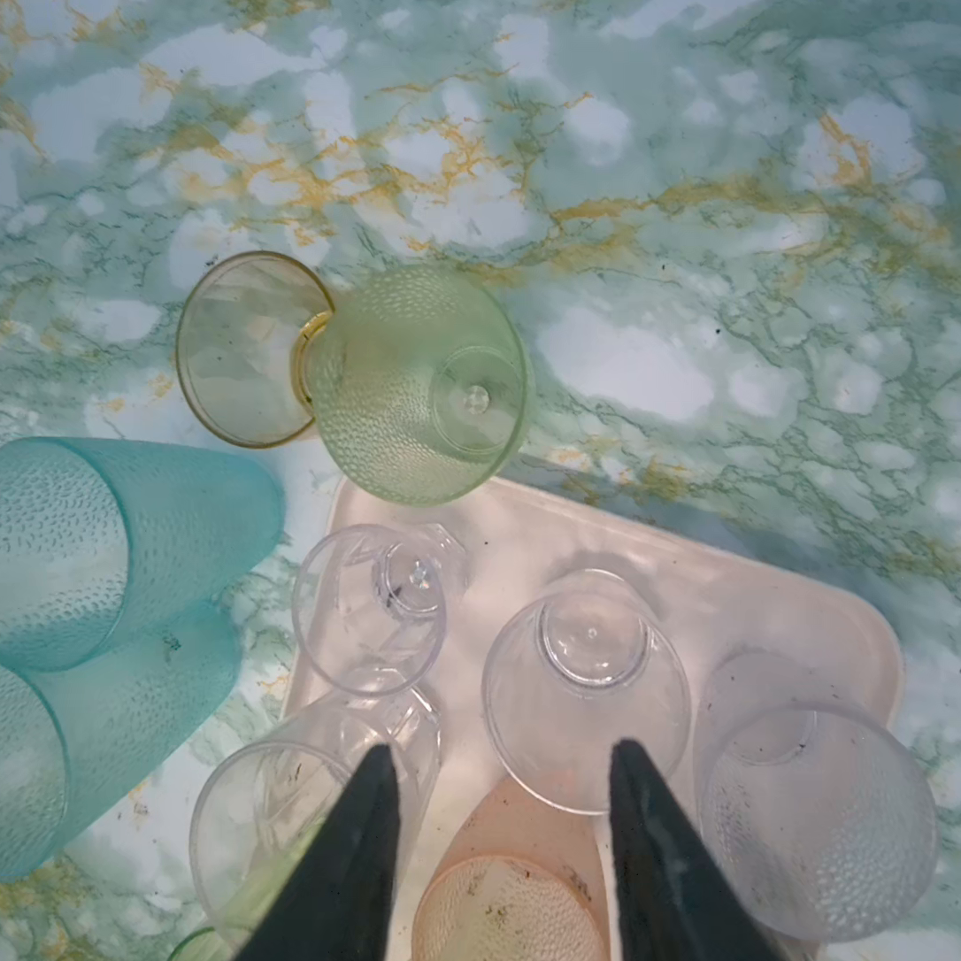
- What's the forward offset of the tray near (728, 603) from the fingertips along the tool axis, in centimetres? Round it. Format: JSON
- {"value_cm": 15}
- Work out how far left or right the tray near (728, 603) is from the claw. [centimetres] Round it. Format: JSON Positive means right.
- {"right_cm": 11}
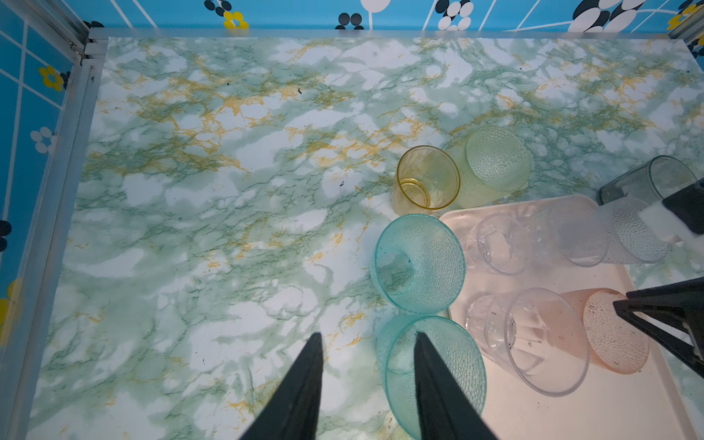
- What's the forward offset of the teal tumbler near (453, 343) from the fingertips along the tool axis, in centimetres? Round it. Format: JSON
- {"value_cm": 7}
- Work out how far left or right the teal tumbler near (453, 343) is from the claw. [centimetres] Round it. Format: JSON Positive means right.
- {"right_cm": 7}
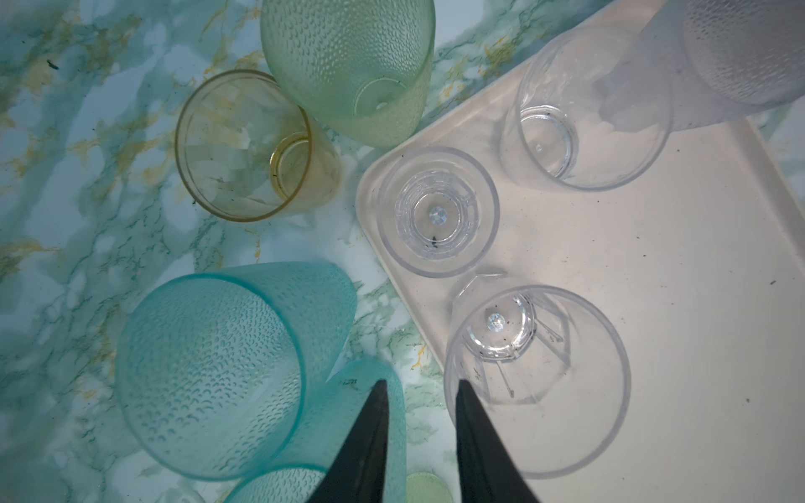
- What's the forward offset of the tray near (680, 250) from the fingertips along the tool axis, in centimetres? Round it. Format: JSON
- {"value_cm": 12}
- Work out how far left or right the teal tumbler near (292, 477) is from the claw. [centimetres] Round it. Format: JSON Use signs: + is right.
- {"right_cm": -5}
